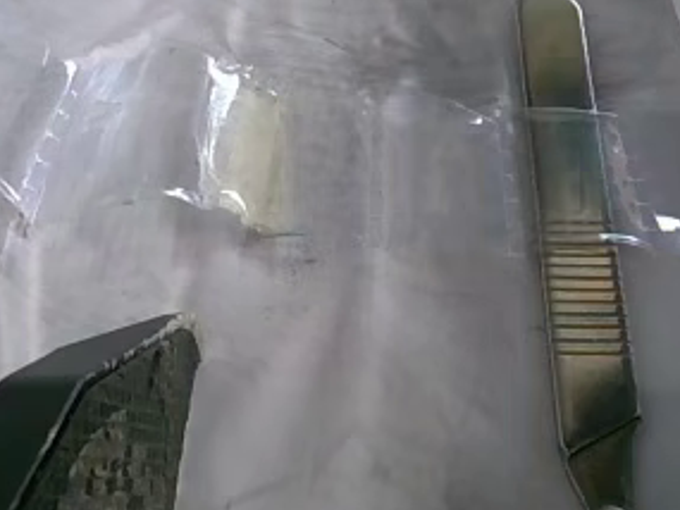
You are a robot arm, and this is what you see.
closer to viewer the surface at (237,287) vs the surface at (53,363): The surface at (53,363).
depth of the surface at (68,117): 14 centimeters.
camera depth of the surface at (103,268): 12 centimeters.
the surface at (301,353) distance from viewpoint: 11 centimeters.
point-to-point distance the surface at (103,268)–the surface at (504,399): 5 centimeters.
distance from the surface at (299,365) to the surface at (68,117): 6 centimeters.
